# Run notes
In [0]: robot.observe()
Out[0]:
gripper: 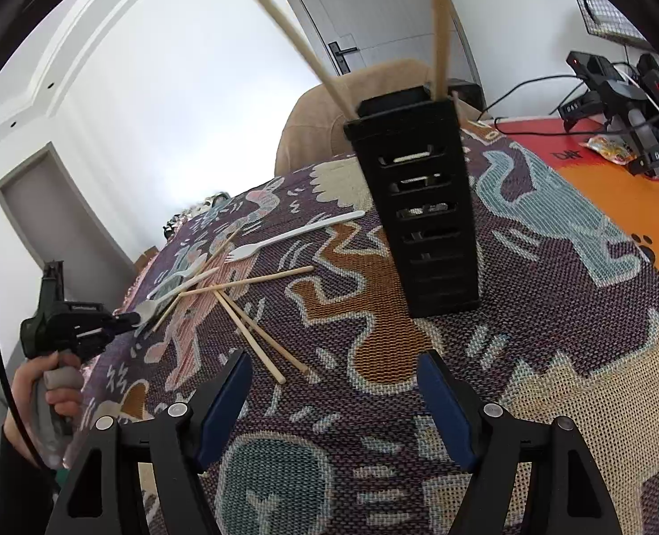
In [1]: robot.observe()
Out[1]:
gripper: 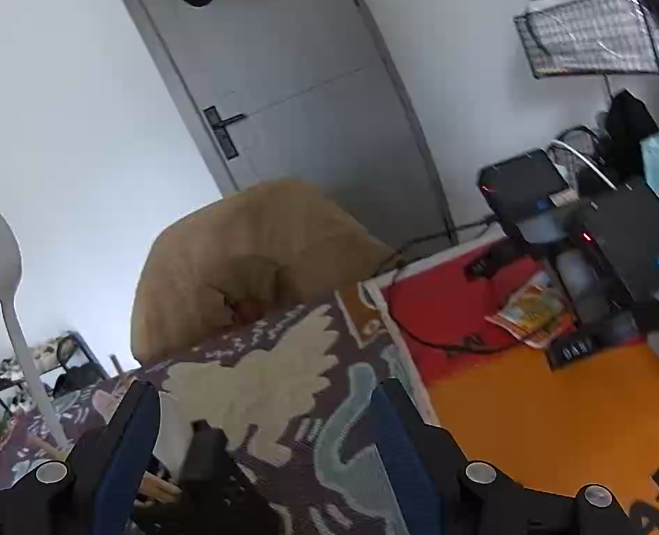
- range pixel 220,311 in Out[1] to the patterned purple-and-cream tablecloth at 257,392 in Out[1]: 35.4 cm
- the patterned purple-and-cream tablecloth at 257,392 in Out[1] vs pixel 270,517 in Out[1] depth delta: 18.8 cm
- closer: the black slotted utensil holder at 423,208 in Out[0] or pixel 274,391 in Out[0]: the black slotted utensil holder at 423,208 in Out[0]
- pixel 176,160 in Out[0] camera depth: 177.6 cm
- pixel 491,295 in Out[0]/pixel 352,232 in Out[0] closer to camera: pixel 491,295 in Out[0]
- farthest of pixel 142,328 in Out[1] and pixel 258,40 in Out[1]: pixel 258,40 in Out[1]
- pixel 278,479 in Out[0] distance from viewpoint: 11.6 cm
